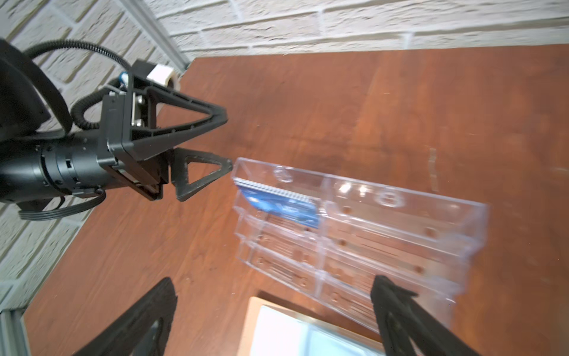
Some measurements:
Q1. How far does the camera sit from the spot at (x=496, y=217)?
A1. Approximately 7.5 in.

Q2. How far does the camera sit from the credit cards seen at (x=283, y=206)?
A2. Approximately 8.5 in.

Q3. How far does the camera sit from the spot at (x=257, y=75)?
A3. Approximately 17.1 in.

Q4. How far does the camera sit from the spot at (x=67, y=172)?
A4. Approximately 6.5 in.

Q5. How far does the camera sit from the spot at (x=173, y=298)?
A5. Approximately 3.6 in.

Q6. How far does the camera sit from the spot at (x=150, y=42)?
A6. Approximately 22.0 in.

